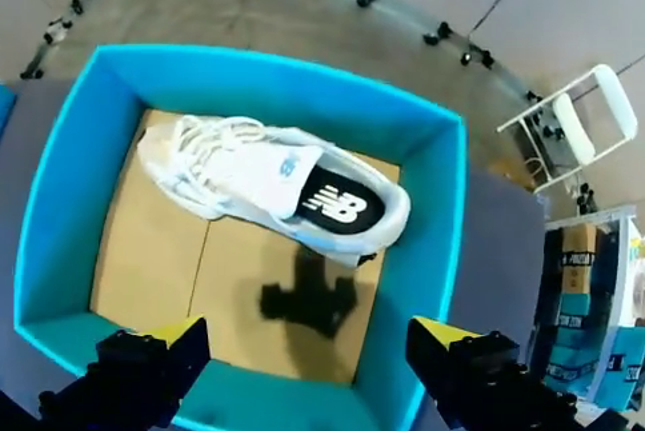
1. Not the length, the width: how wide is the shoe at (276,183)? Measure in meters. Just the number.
0.082
